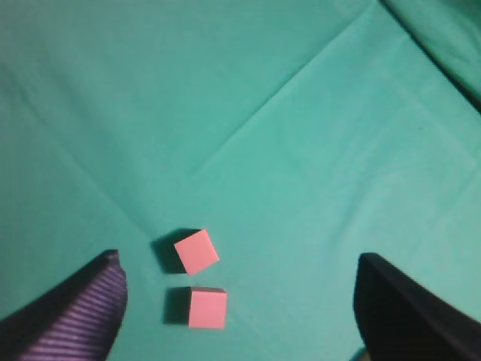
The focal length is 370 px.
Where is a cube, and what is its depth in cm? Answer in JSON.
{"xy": [196, 251], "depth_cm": 30.8}
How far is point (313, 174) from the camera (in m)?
0.374
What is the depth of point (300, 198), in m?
0.365
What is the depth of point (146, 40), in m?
0.355
